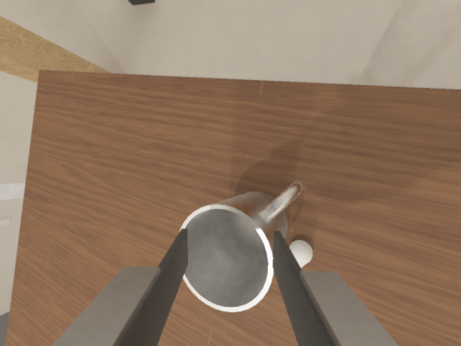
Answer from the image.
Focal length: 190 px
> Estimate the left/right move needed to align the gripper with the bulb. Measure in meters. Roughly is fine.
right: 0.07 meters
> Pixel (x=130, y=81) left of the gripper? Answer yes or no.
yes
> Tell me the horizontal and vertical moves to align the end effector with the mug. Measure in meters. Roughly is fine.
right: 0.01 meters; down: 0.06 meters
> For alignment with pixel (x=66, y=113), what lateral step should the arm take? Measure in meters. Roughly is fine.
left: 0.32 meters
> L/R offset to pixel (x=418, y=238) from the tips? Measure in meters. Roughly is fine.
right: 0.18 meters
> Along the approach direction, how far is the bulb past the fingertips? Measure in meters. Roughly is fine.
0.08 meters
